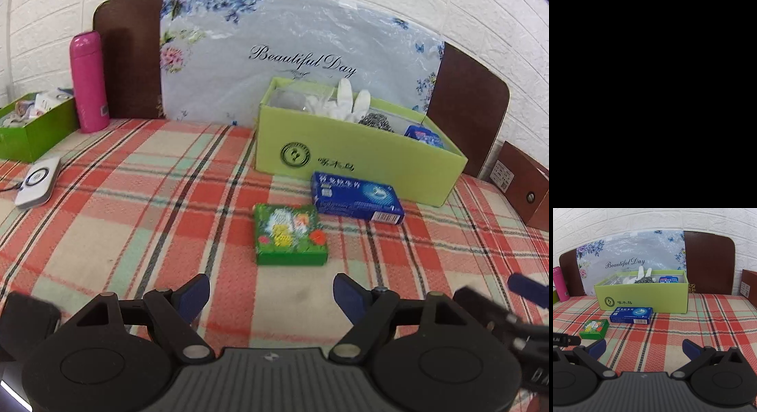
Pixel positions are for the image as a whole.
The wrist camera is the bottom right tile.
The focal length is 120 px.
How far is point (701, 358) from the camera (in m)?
0.070
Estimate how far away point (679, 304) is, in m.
0.306
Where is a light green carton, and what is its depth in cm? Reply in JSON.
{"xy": [643, 299], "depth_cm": 32.4}
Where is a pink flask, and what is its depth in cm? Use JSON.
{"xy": [560, 283], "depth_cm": 50.9}
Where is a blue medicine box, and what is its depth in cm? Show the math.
Location: (631, 315)
Endpoints: (610, 314), (651, 316)
Size in pixels = sqrt((651 - 610)^2 + (316 - 314)^2) = 41 px
Physical size ≈ 11.1 cm
Depth = focal length * physical size / size in pixels = 120 * 11.1 / 41 = 32.5 cm
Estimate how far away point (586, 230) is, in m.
0.422
